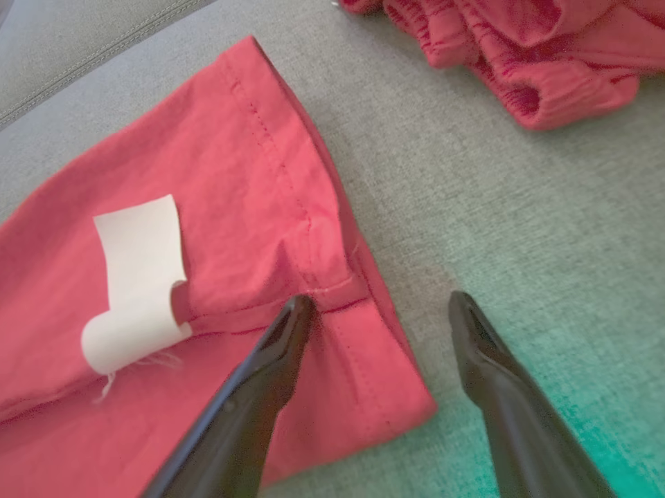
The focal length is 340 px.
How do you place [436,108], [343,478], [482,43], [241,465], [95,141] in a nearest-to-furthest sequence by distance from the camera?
[241,465]
[343,478]
[482,43]
[436,108]
[95,141]

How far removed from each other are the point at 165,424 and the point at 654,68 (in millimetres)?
183

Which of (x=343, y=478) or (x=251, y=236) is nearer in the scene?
(x=343, y=478)

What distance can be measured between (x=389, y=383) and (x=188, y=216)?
3.32 inches

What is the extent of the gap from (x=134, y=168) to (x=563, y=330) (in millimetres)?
151

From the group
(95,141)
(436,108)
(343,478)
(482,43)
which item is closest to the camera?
(343,478)

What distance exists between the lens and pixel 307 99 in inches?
5.96

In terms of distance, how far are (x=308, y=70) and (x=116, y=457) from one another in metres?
0.163

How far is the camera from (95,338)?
0.099 m

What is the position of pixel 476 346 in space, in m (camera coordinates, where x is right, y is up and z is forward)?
(0.034, -0.023, 0.077)

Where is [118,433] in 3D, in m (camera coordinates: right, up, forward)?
(-0.065, -0.056, 0.106)

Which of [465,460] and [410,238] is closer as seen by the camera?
[465,460]

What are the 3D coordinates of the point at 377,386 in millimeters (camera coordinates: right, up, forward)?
(11, -35, 85)

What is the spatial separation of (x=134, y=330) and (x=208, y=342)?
2.1cm

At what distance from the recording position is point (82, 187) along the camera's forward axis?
0.135 m

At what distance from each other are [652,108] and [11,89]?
579 millimetres

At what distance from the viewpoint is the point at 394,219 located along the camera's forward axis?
0.110m

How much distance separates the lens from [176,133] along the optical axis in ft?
0.443

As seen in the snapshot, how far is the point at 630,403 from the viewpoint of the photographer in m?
0.069

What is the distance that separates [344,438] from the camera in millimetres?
84

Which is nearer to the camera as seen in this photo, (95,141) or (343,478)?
(343,478)

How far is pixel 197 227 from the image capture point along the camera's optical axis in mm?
117

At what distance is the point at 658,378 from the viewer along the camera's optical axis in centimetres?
6.9
